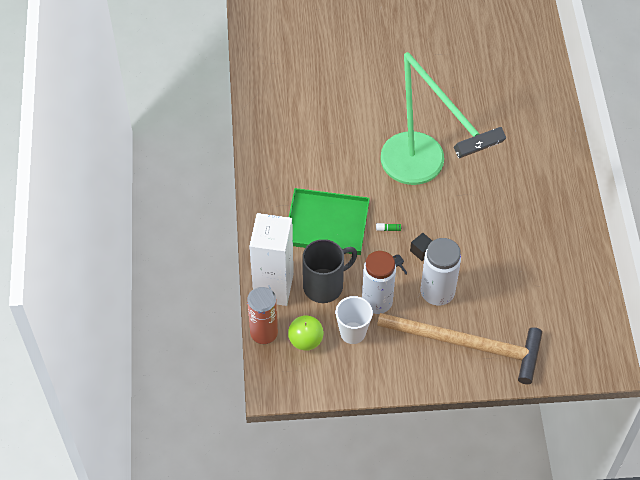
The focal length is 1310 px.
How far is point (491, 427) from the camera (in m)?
3.398
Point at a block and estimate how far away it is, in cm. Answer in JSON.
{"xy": [420, 246], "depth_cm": 257.9}
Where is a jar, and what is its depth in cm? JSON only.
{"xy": [379, 281], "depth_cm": 242.6}
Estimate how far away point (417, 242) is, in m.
2.584
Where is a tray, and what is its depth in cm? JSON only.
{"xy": [328, 218], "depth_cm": 265.0}
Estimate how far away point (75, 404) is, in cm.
247.2
